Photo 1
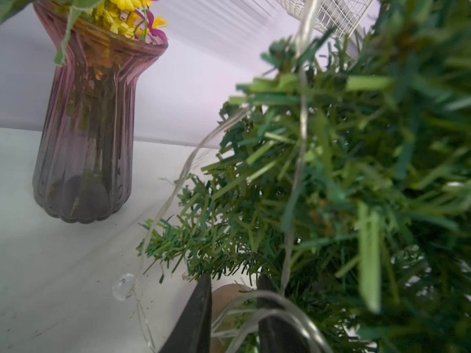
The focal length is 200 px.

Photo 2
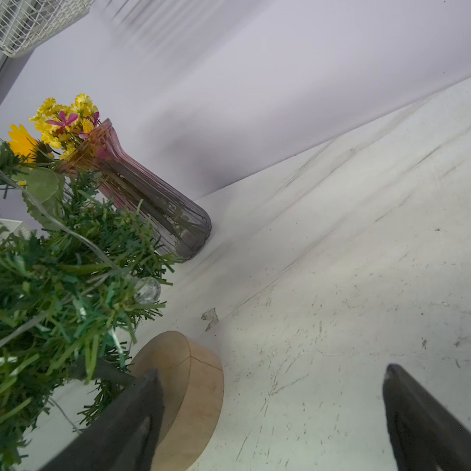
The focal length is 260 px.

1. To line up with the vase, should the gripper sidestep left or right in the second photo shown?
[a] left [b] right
a
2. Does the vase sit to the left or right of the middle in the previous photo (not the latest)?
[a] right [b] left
b
